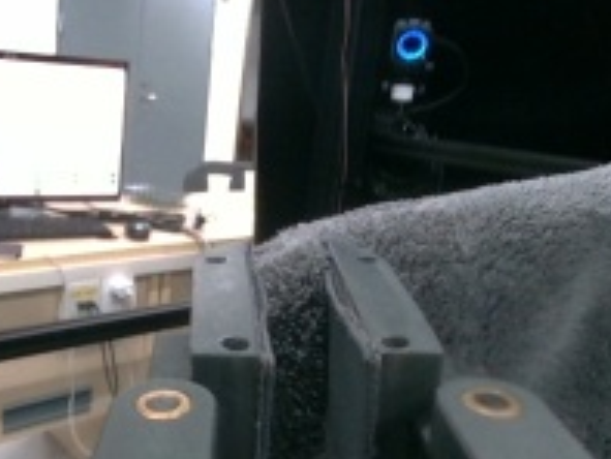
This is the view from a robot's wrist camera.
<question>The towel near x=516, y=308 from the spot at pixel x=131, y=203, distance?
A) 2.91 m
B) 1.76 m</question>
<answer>B)</answer>
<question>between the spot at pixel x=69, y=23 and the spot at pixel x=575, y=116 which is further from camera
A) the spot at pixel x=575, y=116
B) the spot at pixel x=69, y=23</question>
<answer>B)</answer>
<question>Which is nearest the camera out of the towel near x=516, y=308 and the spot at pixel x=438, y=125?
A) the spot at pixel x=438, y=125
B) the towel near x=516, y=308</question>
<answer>B)</answer>
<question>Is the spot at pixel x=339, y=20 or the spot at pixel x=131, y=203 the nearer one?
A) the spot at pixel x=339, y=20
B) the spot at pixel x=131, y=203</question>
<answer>A)</answer>
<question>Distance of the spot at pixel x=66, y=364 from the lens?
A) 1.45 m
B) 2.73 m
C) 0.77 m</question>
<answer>A)</answer>
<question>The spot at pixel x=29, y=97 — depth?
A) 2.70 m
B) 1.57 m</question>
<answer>B)</answer>
